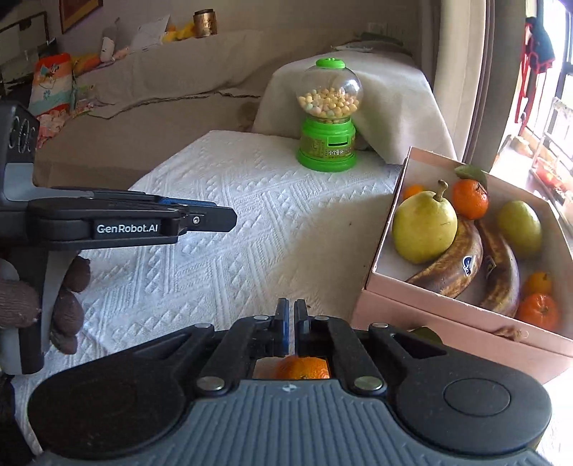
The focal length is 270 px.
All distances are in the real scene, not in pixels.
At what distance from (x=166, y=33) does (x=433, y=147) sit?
1.49 m

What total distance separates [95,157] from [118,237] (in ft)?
2.84

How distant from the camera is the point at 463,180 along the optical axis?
240 mm

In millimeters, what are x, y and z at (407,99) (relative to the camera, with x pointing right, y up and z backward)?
(158, 189, -294)

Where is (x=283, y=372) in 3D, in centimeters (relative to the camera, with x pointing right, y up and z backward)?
(-0.3, -7.7, -14.4)

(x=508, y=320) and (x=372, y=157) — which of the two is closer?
(x=508, y=320)

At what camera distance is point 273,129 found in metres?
0.43

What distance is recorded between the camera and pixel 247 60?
0.87 m

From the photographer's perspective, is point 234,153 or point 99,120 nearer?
point 234,153

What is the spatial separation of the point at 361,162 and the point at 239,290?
0.853 ft

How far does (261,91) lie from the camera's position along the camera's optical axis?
88.7 cm

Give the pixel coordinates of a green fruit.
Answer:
[519,222]

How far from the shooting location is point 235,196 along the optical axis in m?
0.31

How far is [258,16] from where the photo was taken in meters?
0.90

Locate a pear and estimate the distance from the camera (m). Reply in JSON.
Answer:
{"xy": [424, 225], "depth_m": 0.199}

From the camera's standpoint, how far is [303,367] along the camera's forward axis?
5.53 inches

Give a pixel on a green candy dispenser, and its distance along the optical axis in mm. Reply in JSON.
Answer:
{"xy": [328, 118], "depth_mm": 308}

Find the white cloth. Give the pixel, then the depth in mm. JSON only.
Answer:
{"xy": [254, 248], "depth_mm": 253}

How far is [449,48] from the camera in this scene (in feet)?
1.09

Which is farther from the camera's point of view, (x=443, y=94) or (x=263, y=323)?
(x=443, y=94)

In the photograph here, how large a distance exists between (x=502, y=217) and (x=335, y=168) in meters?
0.22

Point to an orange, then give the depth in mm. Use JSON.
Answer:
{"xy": [304, 367], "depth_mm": 140}

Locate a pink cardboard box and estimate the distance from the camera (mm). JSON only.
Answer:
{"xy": [462, 319], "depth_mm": 131}
